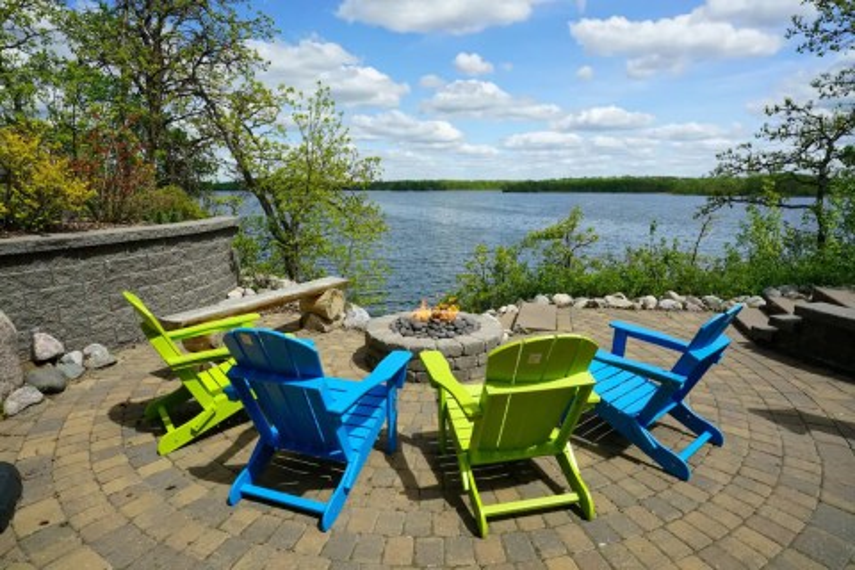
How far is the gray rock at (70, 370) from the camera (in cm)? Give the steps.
Edges: (57, 368), (85, 368)
Physical size ~ 27.0 cm
Apparent size = 85 - 57 = 28 px
Focal length ~ 470 px
Distance = focal length * physical size / apparent size = 470 * 27.0 / 28 = 453.2 cm
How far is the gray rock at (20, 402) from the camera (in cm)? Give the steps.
Edges: (2, 413), (43, 393)
Physical size ~ 37.5 cm
Apparent size = sqrt((43 - 2)**2 + (413 - 393)**2) = 46 px
Distance = focal length * physical size / apparent size = 470 * 37.5 / 46 = 383.2 cm
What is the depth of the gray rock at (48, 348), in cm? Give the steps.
Edges: (32, 347), (64, 347)
Physical size ~ 32.2 cm
Apparent size = 64 - 32 = 32 px
Distance = focal length * physical size / apparent size = 470 * 32.2 / 32 = 472.9 cm
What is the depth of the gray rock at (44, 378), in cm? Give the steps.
Edges: (25, 379), (68, 379)
Physical size ~ 38.1 cm
Apparent size = 68 - 25 = 43 px
Distance = focal length * physical size / apparent size = 470 * 38.1 / 43 = 416.4 cm
